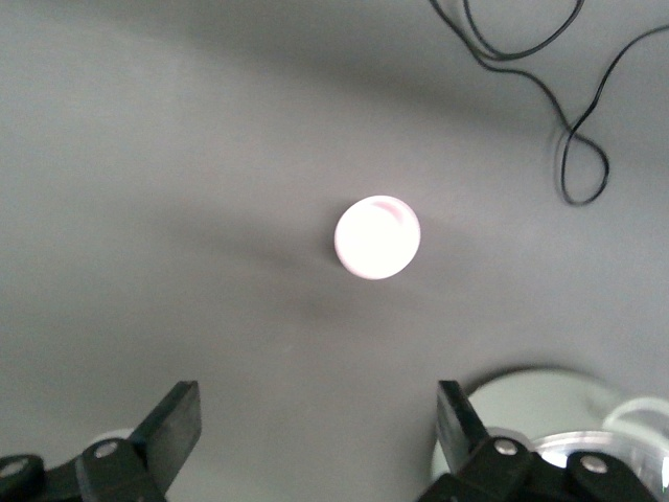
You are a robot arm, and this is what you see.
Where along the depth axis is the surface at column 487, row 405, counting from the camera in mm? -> Approximately 428 mm
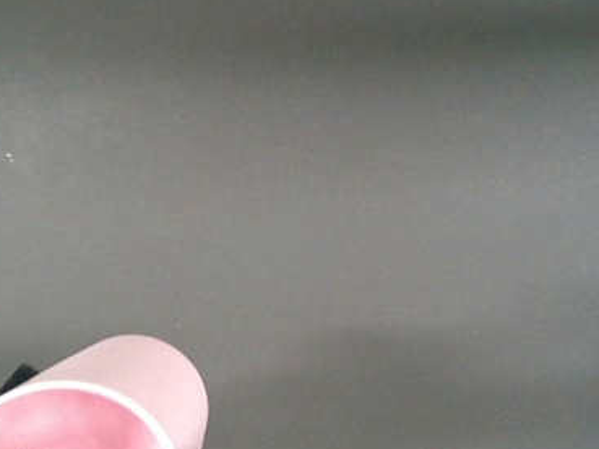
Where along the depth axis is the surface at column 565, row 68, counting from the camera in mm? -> Approximately 422 mm
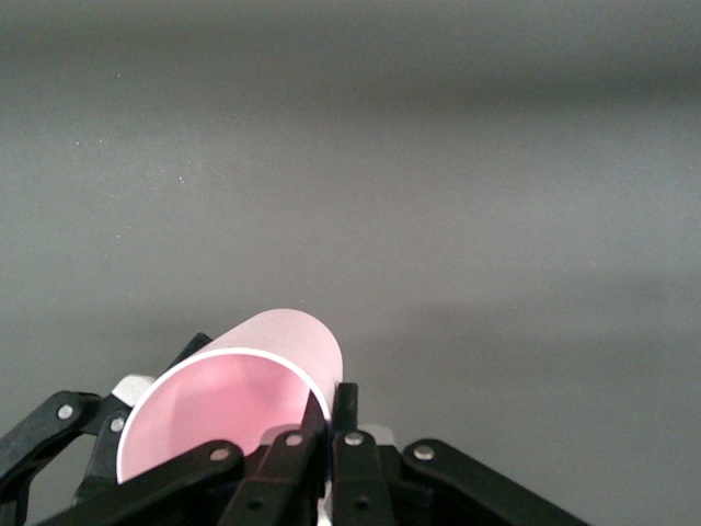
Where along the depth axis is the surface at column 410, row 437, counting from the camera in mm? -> Approximately 417 mm
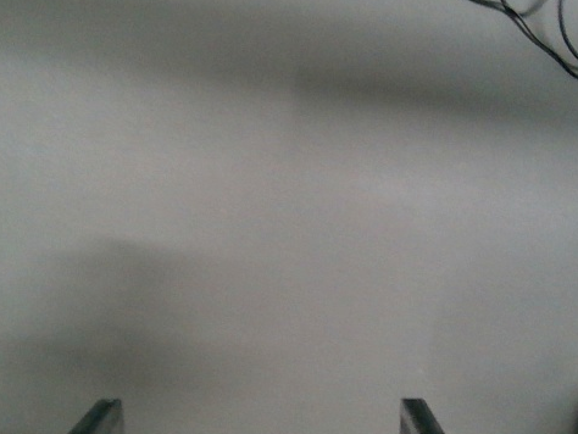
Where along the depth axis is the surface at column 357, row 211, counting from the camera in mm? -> Approximately 562 mm
